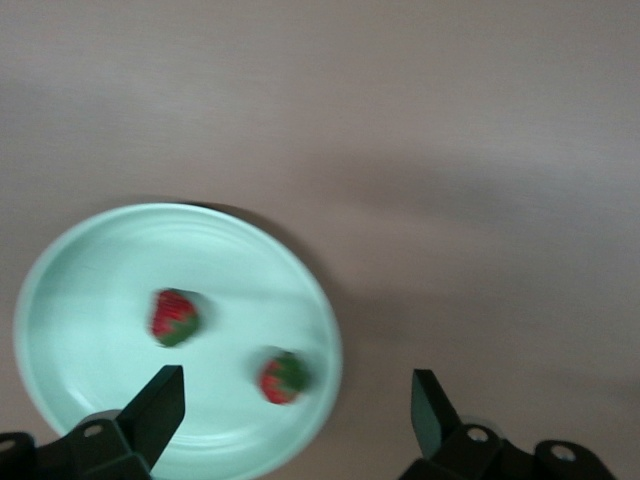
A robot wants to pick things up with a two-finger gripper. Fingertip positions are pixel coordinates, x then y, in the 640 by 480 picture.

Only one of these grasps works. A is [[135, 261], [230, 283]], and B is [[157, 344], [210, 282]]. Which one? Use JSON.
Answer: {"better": "B", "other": "misses"}

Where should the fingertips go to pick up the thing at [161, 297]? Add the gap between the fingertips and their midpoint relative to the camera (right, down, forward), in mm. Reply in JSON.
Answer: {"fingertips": [[144, 283], [212, 337]], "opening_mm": 55, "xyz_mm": [-93, 43, 249]}

